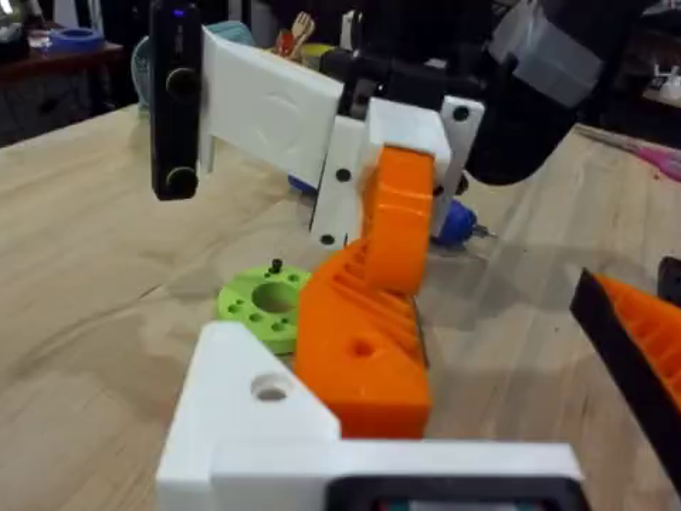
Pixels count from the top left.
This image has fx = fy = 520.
- From the camera's point of view, is the point at (33, 288) more than 38 inches away? (Y/N)
- N
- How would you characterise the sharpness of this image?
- Somewhat soft and blurry.
- From the camera's viewpoint, is the point at (359, 83) closer in than the point at (588, 476)? (Y/N)
- Y
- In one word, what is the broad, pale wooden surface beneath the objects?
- Table
- Looking at this photo, what's the depth of the lime-green disc at (264, 300)? Roughly is fine.
- approximately 16 inches
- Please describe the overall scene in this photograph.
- The photograph shows a light wooden work surface viewed from a robot's wrist or a hand-held gripper, with white and orange mechanical parts in the foreground. A lime-green disc with several holes lies near the centre, and a blue tool with a thin metal tip is partly hidden behind the mechanism. The background is dark and cluttered with assorted items.
